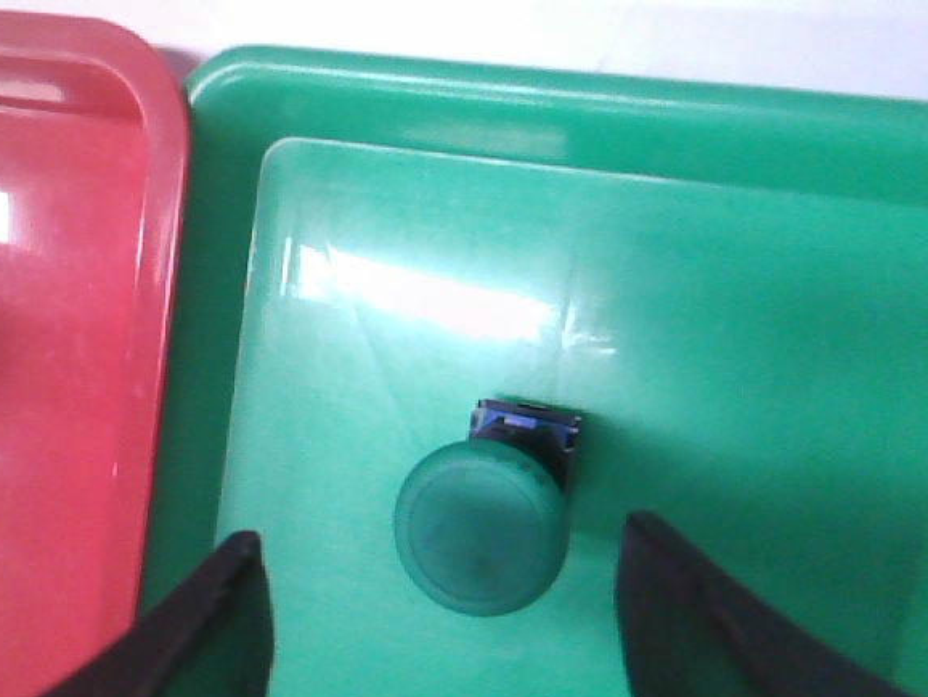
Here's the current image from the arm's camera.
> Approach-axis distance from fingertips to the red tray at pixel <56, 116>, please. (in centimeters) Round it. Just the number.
19
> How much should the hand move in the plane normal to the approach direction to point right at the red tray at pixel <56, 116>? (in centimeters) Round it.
left: 13, then up: 6
